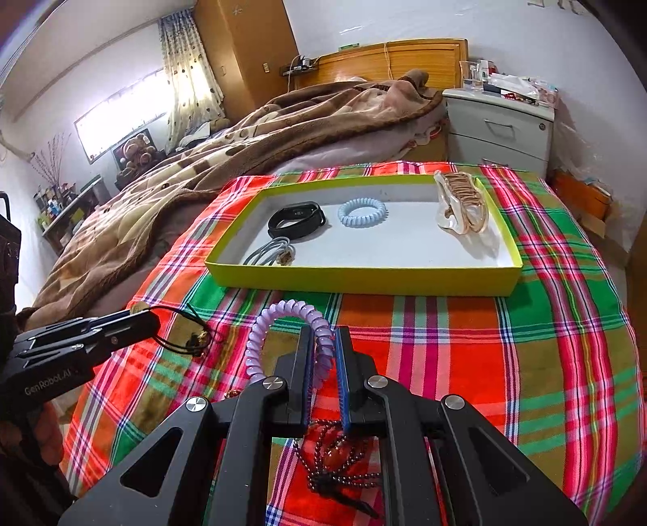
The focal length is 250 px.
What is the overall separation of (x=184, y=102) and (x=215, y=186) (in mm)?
2226

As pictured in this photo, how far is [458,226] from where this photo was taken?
20.0cm

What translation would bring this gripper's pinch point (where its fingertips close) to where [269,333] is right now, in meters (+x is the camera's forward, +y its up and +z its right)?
(0.063, -0.013, -0.043)

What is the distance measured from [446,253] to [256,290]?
7.13 inches

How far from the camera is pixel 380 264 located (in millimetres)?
216

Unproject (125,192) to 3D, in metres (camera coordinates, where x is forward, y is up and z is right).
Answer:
(1.152, 0.499, -1.244)

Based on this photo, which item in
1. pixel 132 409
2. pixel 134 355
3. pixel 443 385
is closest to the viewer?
pixel 443 385

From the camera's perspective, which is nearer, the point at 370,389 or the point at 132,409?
the point at 370,389

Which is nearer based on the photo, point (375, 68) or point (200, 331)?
point (200, 331)

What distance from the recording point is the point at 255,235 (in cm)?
29.8

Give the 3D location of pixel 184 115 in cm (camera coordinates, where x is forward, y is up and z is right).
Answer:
(184.3, 155.7, -136.8)

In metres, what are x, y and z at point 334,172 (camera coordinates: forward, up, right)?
(0.379, 0.160, 0.021)

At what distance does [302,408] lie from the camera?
70 mm

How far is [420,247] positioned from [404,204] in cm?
8.0

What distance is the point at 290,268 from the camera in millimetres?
193

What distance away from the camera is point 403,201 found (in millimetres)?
278

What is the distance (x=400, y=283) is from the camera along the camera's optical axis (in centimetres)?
17.7

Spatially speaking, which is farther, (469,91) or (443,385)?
(469,91)

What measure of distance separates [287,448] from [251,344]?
0.234 feet

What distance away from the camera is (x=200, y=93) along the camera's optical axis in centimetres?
181.8

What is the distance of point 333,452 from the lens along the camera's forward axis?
4.63 inches

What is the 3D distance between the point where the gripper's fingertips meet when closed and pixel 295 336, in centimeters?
6.1

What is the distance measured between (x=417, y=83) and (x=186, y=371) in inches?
41.97

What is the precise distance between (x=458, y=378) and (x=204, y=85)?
2841 millimetres

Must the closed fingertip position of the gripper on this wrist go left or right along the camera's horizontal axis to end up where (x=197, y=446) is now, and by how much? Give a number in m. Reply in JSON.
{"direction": "left", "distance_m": 0.035}

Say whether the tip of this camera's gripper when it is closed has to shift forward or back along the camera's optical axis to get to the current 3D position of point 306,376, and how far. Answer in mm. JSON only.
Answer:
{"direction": "back", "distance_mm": 44}

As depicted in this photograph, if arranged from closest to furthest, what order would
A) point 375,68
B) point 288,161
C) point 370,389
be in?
1. point 370,389
2. point 288,161
3. point 375,68
